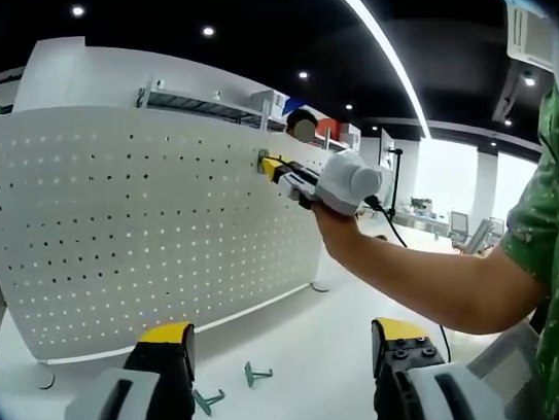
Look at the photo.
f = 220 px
1. Which is farther away in this picture, the upright white pegboard at [149, 228] or the white table at [304, 351]?
The white table
2. please estimate depth for the spot at pixel [328, 86]
138.8 in
3. I'm wondering how far the white table at [304, 351] is from the upright white pegboard at [149, 228].
12.9 in
4. Let me know whether the spot at pixel [198, 84] is farther from the camera than 50 in.
Yep
5. I need to know: is the spot at pixel [233, 229] over 30 in from the camera?
Nope
6. Seen from the camera, which is farther off, the spot at pixel [323, 280] or the spot at pixel [130, 63]?
The spot at pixel [130, 63]
7. From this vantage point, how far off is the spot at pixel [362, 133]?
209.4 in
8. Tell me the distance from the viewpoint to the spot at pixel [309, 236].
21.4 in
